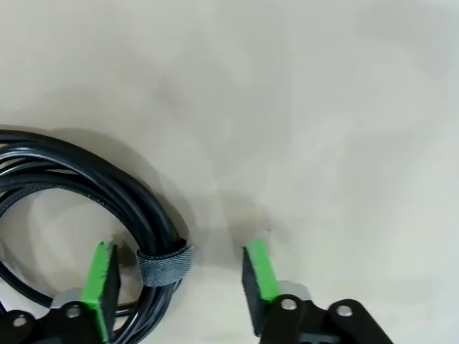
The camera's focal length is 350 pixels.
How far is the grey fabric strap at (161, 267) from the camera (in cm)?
14.5
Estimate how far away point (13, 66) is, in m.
0.131
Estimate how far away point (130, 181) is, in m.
0.136
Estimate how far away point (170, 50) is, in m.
0.130
